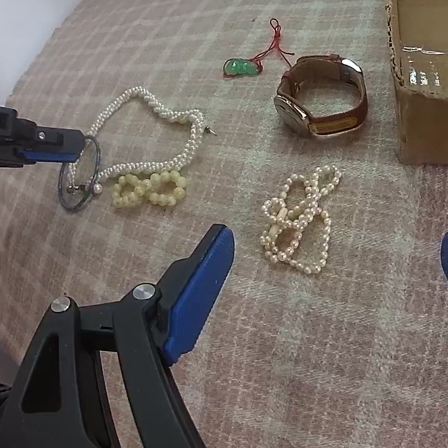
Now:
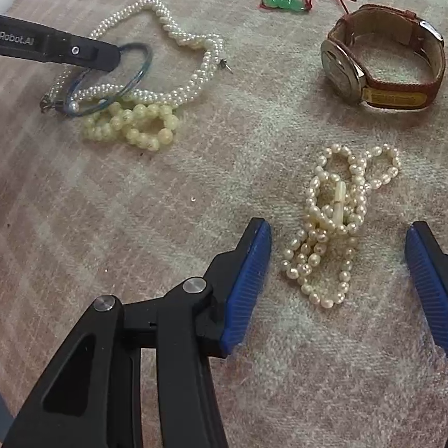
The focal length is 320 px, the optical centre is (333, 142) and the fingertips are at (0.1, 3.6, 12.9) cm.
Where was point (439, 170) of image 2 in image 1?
[379, 167]
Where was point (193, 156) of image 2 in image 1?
[203, 202]
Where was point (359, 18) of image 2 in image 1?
[298, 70]
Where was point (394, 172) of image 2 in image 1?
[336, 180]
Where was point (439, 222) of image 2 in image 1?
[386, 203]
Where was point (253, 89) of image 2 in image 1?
[234, 144]
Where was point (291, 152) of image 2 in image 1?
[270, 181]
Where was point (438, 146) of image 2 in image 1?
[375, 150]
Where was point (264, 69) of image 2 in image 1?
[238, 126]
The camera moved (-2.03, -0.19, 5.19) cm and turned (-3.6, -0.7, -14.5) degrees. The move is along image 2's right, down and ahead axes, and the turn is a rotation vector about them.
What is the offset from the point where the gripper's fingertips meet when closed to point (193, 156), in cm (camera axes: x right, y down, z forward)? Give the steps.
In image 1: (203, 202)
Lens distortion: too large to triangulate
Estimated depth ≈ 13.6 cm
Right of the camera ≈ -6.4 cm
Down from the camera ≈ 0.7 cm
Offset = (right, down, depth) − fingertips = (-6.4, 0.7, 13.6) − (0.1, 3.6, 12.9) = (-6.5, -2.9, 0.7) cm
Would the fingertips close on that exact spot? no
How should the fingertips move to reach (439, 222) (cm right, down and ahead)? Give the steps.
In image 1: (386, 203)
Lens distortion: too large to triangulate
Estimated depth ≈ 11.9 cm
Right of the camera ≈ 4.2 cm
Down from the camera ≈ 3.2 cm
Offset = (right, down, depth) − fingertips = (4.2, 3.2, 11.9) − (0.1, 3.6, 12.9) = (4.1, -0.4, -1.0) cm
Would the fingertips close on that exact spot? maybe
